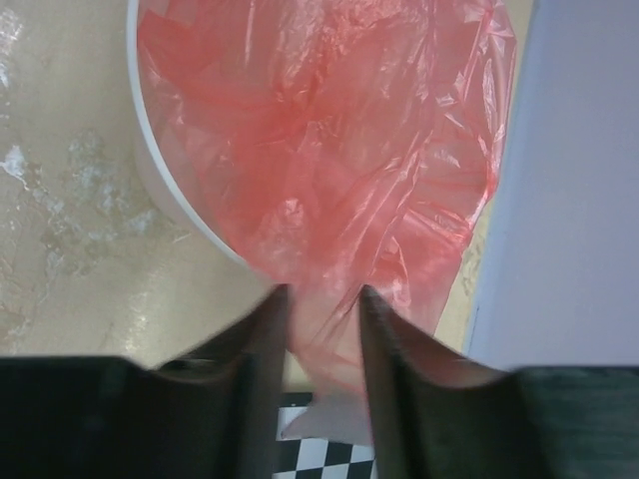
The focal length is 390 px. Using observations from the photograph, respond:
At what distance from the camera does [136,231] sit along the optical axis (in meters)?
0.35

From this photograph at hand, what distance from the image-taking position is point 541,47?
0.62m

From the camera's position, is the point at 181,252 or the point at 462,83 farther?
the point at 181,252

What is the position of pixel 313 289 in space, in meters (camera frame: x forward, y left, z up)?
(0.154, 0.006, -0.017)

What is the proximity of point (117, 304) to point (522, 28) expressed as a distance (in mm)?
676

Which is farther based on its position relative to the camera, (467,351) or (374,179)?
(467,351)

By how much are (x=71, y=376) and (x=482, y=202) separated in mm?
217

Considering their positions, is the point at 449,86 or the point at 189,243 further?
the point at 189,243

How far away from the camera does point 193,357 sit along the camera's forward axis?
80 millimetres

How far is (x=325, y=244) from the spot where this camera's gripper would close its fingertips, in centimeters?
2.2

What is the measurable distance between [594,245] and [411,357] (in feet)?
1.74

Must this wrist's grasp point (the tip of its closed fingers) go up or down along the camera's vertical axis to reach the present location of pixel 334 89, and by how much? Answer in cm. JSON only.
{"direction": "up", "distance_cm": 8.8}

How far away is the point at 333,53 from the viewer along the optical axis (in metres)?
0.17

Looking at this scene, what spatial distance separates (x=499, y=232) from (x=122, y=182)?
20.42 inches

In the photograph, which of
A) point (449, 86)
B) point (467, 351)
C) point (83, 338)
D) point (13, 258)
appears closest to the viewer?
point (449, 86)

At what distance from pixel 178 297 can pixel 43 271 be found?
111 mm

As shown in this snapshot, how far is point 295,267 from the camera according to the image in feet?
0.51

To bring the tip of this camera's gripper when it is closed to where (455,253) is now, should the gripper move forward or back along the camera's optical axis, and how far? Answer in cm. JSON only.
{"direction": "forward", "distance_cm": 5.7}

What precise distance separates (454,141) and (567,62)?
51.8cm

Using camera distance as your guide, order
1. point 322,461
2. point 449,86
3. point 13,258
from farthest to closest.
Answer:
point 322,461 > point 13,258 > point 449,86

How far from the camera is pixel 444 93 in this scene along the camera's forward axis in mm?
201

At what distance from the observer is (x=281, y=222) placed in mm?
160

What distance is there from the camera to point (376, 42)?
0.18 m

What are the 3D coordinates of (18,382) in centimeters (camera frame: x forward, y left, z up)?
(3.2, 2.6, -1.1)

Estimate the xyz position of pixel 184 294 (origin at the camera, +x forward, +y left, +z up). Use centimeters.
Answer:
(38.0, 13.9, -4.8)

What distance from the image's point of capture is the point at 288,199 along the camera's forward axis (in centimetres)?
16.3

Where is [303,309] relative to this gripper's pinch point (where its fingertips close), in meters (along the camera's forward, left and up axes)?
(0.001, 0.008, -0.007)
